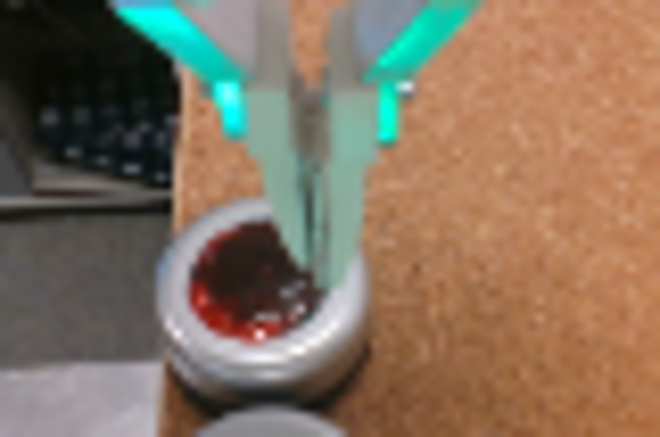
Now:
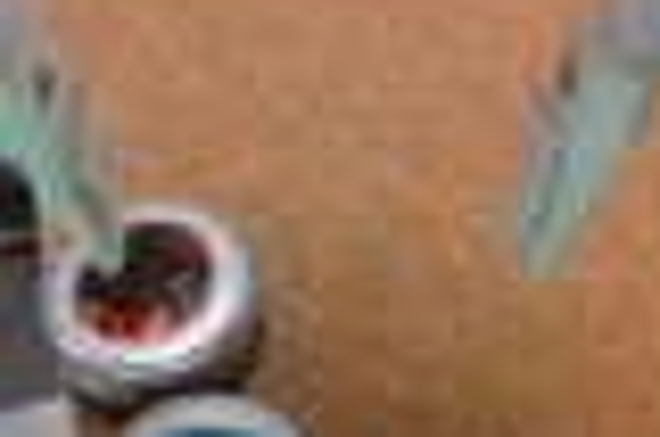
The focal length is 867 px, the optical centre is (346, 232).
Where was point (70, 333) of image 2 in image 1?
[177, 317]
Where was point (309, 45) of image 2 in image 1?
[475, 69]
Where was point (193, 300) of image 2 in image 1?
[303, 311]
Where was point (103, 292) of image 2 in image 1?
[216, 283]
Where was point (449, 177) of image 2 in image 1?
[596, 235]
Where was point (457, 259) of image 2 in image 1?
[588, 325]
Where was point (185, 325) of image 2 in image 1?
[289, 334]
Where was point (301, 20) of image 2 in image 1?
[472, 42]
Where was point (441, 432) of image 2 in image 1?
out of view
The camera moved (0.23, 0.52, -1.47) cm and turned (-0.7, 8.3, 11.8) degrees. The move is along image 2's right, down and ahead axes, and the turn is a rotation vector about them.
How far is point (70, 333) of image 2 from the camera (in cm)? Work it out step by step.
In image 1: (177, 317)
Lens distortion: small
With the camera's turn undone = (177, 317) rotated by (0.7, -8.3, -11.8) degrees = (64, 357)
Parallax in y = 357 - 333 = 24 px
Pixels from centre = 357 - 232 = 125 px
Depth = (focal length · move down - pixels from centre · move ahead) / parallax = (867 · 0.52 - 125 · (-1.47)) / 24 = (450.84 - (-183.75)) / 24 = 634.59 / 24 = 26.4 cm
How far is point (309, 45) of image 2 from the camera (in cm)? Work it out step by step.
In image 1: (475, 69)
Lens distortion: small
With the camera's turn undone = (475, 69) rotated by (0.7, -8.3, -11.8) degrees = (313, 49)
Parallax in x = 313 - 309 = 4 px, too small to triangulate
Depth ≈ 38.0 cm
